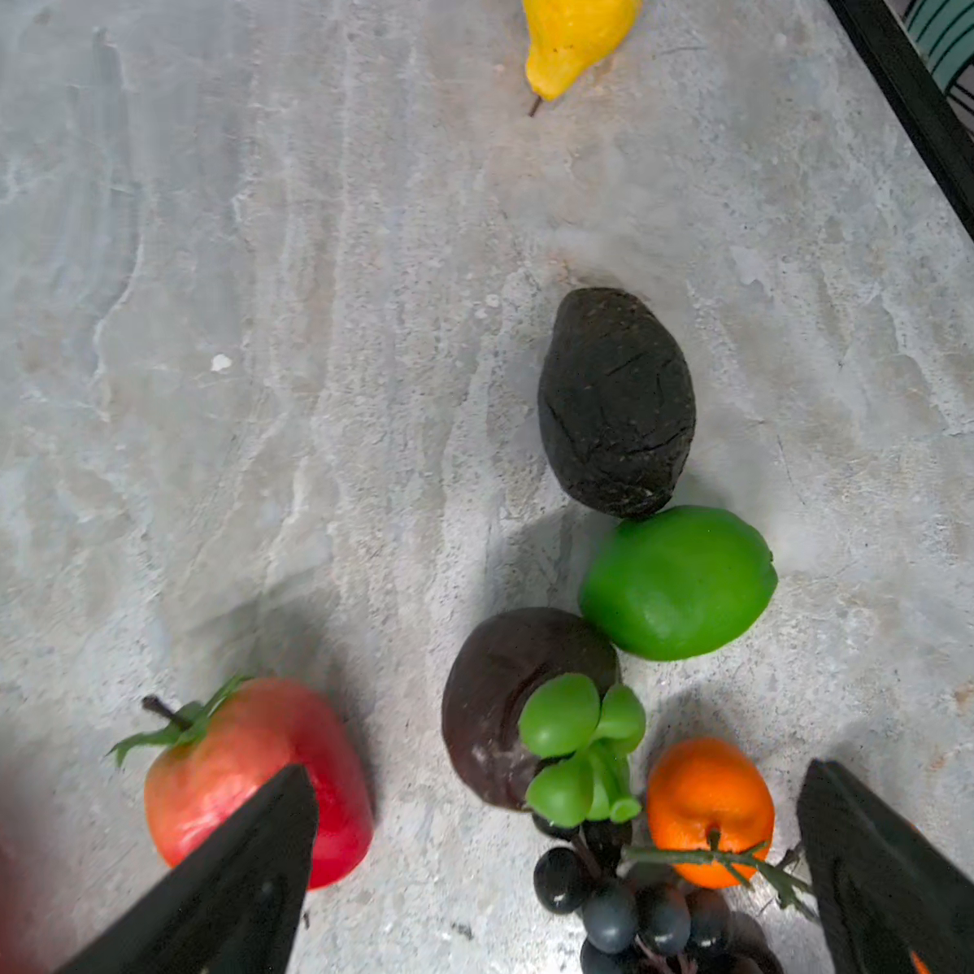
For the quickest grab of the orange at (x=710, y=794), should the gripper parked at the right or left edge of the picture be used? Right.
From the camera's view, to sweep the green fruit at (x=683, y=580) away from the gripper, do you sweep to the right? Yes.
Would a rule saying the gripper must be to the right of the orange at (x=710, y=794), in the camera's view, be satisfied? No.
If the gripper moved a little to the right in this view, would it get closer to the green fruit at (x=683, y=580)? Yes.
